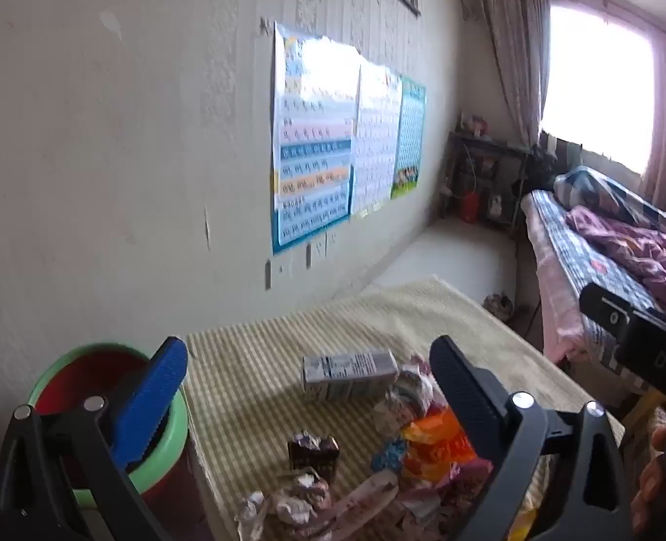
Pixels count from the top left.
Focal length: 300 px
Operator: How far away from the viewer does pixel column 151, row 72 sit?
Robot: 13.1 inches
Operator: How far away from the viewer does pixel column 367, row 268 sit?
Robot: 53.5 inches
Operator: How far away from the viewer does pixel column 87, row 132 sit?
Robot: 11.4 inches
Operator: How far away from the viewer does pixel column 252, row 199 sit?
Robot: 25.4 inches
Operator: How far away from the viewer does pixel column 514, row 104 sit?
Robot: 74.3 inches
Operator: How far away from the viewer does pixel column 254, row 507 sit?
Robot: 7.5 inches
